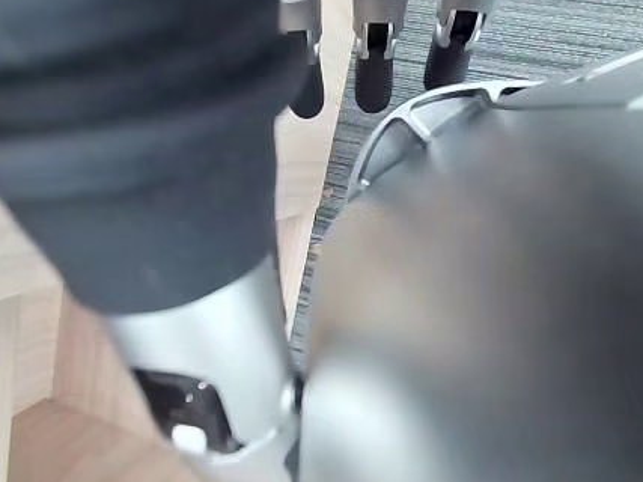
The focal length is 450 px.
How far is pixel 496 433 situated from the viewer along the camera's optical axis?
76 millimetres

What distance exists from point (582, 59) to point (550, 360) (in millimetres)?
563

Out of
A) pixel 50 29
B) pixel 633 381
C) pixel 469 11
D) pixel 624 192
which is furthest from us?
pixel 469 11

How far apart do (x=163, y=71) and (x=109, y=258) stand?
2.2 centimetres

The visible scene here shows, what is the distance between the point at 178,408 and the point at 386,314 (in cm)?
5.1

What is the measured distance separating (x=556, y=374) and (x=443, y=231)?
0.047 m

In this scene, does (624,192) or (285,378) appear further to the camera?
(624,192)

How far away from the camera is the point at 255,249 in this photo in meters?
0.063

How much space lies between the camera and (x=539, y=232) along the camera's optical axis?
0.314ft

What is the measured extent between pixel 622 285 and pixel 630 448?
38 mm

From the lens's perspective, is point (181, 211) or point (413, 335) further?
point (413, 335)

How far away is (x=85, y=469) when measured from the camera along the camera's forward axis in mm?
627

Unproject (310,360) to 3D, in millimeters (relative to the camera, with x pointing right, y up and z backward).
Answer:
(-2, -27, -106)

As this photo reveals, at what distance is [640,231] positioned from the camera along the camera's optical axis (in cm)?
8.8

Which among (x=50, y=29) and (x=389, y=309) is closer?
(x=50, y=29)

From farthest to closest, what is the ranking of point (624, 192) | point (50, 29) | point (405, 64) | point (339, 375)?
point (405, 64) > point (624, 192) > point (339, 375) > point (50, 29)

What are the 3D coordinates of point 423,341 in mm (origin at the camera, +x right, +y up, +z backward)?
(21, -20, -95)

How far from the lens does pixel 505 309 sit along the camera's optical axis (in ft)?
0.300

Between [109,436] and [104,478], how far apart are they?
0.265 ft

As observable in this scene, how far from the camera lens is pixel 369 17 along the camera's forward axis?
0.151m

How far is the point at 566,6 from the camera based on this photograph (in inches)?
20.35

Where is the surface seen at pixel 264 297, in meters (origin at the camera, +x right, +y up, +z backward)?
(-0.009, -0.008, -0.069)

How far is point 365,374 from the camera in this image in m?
0.095
